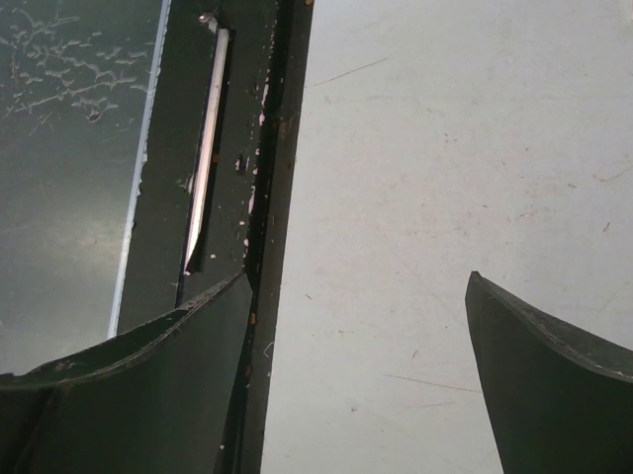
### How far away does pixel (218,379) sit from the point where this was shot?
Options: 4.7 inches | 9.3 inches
4.7 inches

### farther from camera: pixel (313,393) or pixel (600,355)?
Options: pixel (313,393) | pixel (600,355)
pixel (313,393)

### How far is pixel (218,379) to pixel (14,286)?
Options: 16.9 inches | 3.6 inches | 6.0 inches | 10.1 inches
16.9 inches

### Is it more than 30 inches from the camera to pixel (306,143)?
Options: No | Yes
No

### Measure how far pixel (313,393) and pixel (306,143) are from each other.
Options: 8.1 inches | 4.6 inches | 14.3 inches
8.1 inches

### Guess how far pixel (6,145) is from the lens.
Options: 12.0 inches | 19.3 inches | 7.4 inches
19.3 inches

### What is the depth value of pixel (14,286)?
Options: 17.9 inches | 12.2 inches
17.9 inches

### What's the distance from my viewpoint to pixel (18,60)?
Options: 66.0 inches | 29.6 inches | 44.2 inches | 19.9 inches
19.9 inches

